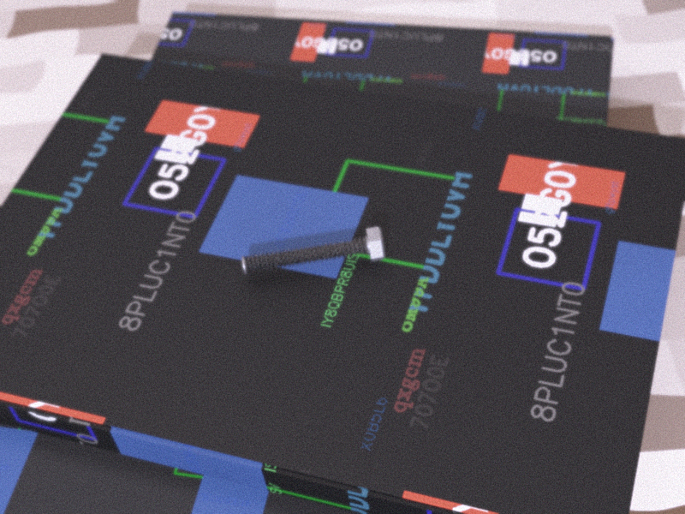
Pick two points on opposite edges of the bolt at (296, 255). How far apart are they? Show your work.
True size ≈ 3.6 cm
Opposite edges: (242, 263), (382, 243)
Apparent size = √((382 − 242)² + (263 − 243)²) = 141 px
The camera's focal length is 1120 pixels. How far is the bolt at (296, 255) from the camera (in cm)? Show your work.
Depth = focal length × true size / apparent size = 1120 × 3.6 / 141 = 28.6 cm
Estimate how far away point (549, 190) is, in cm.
29.6
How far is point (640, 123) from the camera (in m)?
0.340
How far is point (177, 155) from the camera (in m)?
0.318
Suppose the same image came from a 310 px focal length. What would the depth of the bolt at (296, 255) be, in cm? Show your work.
Depth = focal length × true size / apparent size = 310 × 3.6 / 141 = 7.9 cm
